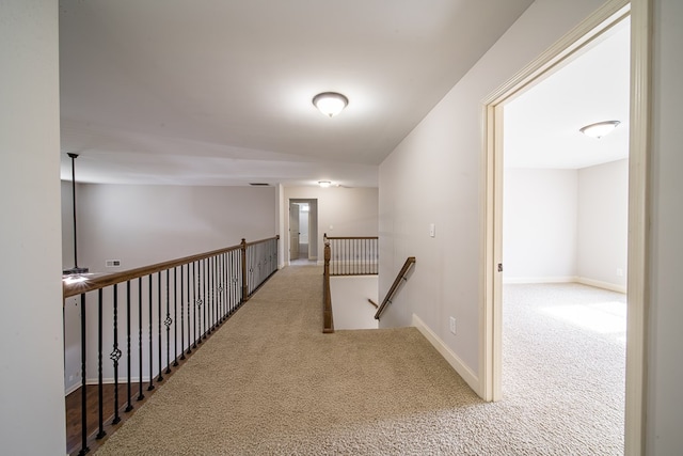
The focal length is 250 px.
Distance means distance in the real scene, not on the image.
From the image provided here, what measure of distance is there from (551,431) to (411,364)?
2.99 feet

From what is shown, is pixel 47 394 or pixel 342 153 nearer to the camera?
pixel 47 394

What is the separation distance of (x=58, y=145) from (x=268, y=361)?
1972 mm

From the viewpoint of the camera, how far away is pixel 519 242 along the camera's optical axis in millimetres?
5371

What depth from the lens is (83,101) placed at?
228cm

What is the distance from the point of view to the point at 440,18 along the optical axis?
137cm

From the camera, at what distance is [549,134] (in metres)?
3.46

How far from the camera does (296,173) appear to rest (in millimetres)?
5504

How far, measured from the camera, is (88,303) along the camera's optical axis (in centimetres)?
656

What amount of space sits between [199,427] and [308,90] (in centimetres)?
250

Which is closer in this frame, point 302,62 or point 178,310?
point 302,62

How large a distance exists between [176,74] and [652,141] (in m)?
2.67

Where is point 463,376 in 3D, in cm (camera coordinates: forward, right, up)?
(189, 94, -114)

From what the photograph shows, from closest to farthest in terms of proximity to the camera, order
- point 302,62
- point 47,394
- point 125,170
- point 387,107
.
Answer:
point 47,394 → point 302,62 → point 387,107 → point 125,170

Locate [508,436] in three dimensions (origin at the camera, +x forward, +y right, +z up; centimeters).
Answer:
(140, 95, -118)

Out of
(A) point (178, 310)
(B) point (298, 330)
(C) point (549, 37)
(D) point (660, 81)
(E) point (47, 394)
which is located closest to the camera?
(D) point (660, 81)

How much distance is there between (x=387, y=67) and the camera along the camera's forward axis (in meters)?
1.81

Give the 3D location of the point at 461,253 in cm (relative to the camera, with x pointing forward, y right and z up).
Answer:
(194, 94, -20)

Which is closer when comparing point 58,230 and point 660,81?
point 660,81

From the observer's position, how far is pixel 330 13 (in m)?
1.34

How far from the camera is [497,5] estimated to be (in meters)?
1.29

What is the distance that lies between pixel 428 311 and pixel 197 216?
7.05m

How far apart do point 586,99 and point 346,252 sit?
20.1ft
